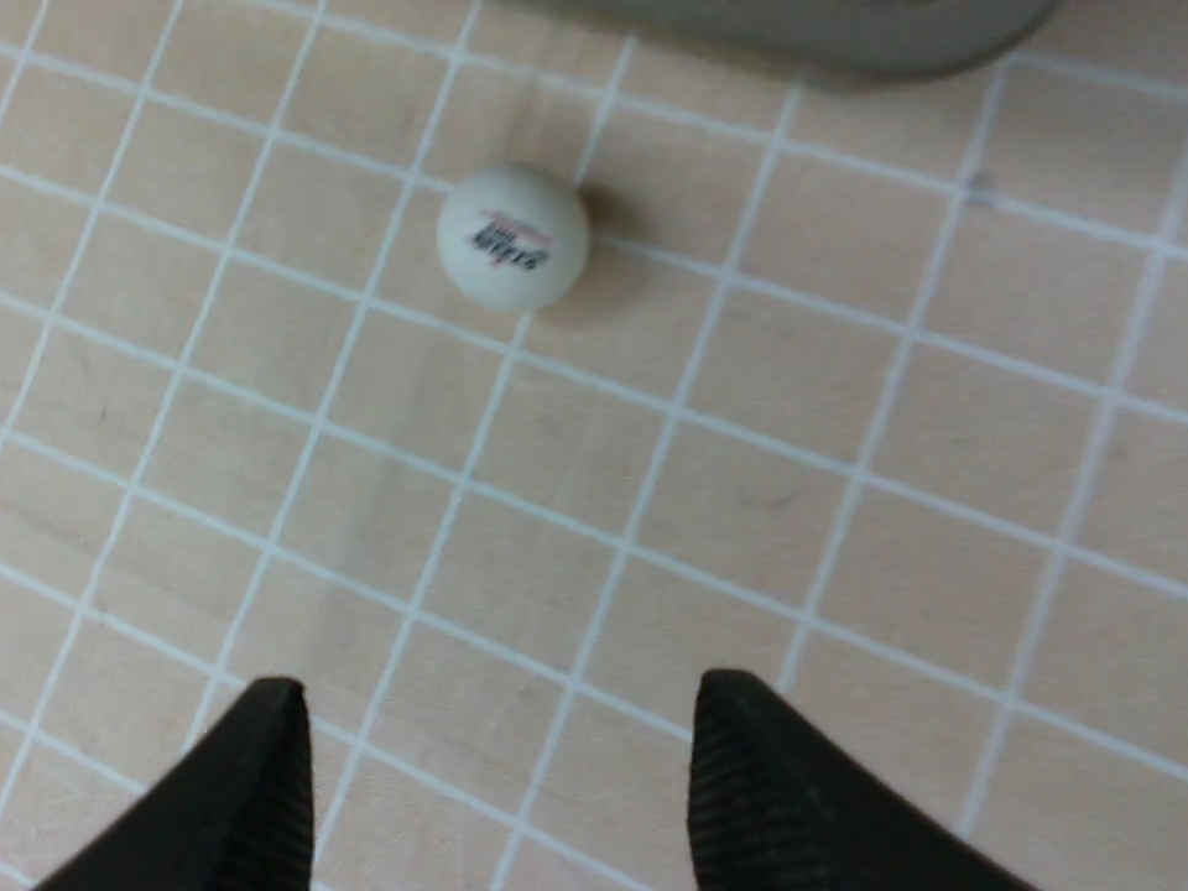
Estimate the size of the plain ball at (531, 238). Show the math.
Actual span ≈ 3.9 cm
Opposite edges: (437, 238), (588, 238)
Apparent span = 588 − 437 = 151 px
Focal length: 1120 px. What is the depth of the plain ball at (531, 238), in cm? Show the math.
Depth = focal length × actual span ÷ apparent span = 1120 × 3.9 ÷ 151 = 28.9 cm
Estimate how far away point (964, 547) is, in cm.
27.7
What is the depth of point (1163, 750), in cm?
26.0
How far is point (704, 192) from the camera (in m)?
0.307
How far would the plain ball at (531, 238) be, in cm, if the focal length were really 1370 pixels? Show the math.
Depth = focal length × actual span ÷ apparent span = 1370 × 3.9 ÷ 151 = 35.4 cm
